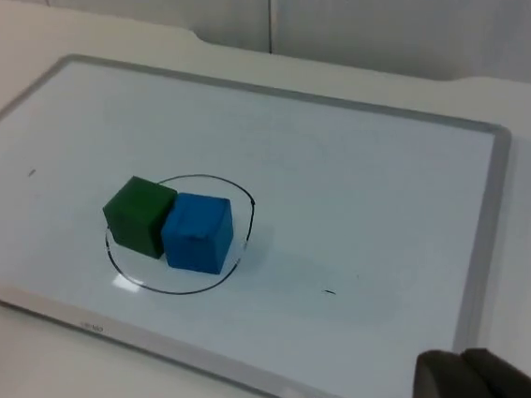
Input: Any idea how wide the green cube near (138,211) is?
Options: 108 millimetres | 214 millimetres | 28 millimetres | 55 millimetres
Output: 55 millimetres
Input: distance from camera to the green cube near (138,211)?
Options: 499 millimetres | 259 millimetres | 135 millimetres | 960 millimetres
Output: 499 millimetres
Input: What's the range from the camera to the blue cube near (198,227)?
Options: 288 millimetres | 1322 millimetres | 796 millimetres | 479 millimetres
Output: 479 millimetres
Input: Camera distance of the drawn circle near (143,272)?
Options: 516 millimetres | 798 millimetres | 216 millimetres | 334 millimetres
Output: 516 millimetres
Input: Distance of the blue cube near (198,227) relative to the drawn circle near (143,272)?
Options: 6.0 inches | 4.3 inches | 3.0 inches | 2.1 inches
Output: 3.0 inches
